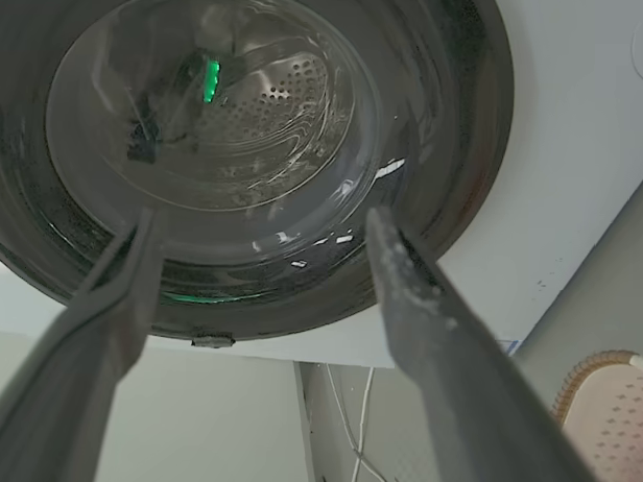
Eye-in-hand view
* **the spot at pixel [473, 117] → the spot at pixel [450, 68] length (cm):** 5.0
* **more distant: the spot at pixel [602, 191] or the spot at pixel [96, 47]:** spot at pixel [602, 191]
* **distant one of the spot at pixel [450, 68], the spot at pixel [582, 130]:** spot at pixel [582, 130]
* **distance from camera to the spot at pixel [268, 140] (cm):** 49.0
* **the spot at pixel [582, 130] to the spot at pixel [602, 191] dist (cm):** 9.3
